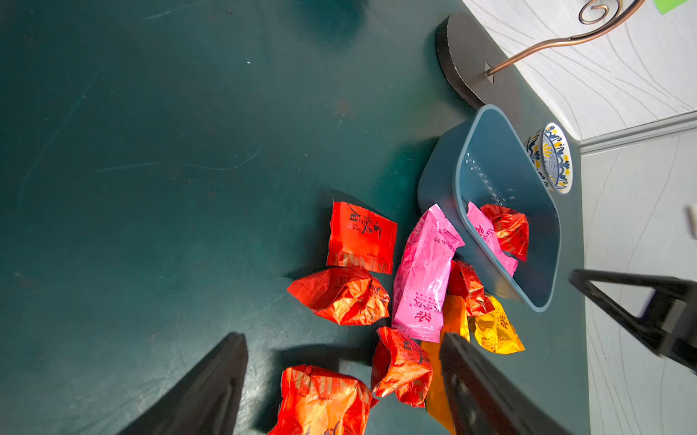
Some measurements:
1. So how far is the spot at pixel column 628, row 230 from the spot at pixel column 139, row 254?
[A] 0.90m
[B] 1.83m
A
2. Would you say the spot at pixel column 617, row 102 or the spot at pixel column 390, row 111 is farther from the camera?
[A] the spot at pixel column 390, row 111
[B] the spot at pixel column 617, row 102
B
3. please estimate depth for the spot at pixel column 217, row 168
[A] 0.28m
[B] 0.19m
B
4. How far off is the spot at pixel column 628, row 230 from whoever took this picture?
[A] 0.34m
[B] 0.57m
B
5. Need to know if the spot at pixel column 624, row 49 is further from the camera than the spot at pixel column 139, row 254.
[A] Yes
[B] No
A
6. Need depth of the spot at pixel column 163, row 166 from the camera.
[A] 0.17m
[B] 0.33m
A
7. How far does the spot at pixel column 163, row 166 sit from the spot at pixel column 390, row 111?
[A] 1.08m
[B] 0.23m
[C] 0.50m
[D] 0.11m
B
